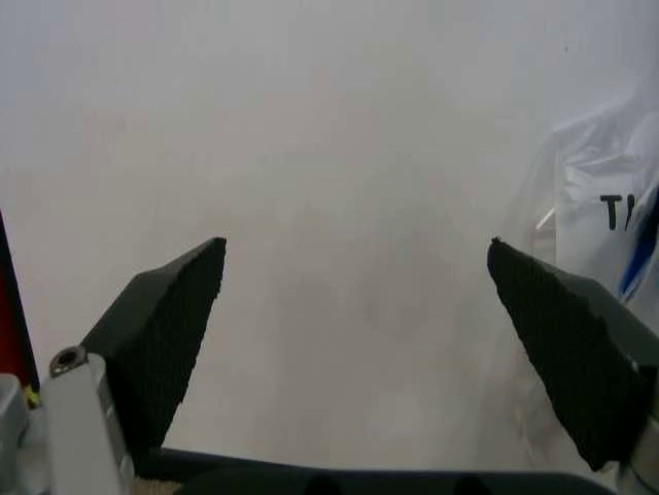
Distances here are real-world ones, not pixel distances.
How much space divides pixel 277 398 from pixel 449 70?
0.415 meters

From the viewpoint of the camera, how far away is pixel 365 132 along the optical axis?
1.309 ft

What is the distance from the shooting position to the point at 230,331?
1.593 ft

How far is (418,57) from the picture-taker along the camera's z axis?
374 millimetres

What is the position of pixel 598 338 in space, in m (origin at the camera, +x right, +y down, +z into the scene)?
(0.064, 0.016, 0.079)

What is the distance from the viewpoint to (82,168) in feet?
1.389

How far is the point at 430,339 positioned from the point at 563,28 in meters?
0.320

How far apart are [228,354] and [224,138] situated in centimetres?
23.7

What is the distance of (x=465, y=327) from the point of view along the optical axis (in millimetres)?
471

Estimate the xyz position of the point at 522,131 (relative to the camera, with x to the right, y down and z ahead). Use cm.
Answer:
(23.0, -10.3, 39.3)

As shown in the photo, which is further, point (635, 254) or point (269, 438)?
point (269, 438)

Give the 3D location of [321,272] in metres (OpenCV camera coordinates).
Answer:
(-0.008, 0.025, 0.454)

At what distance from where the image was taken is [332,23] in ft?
1.205

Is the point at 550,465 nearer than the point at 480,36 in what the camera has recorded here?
No

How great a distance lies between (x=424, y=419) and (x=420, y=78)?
37.6 centimetres

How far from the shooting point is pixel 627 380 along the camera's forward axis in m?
0.072

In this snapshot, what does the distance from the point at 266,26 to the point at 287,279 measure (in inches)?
9.25

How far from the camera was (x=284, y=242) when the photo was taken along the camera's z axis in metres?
0.443

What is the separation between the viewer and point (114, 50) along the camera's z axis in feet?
1.254

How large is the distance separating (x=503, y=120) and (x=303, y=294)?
297 millimetres
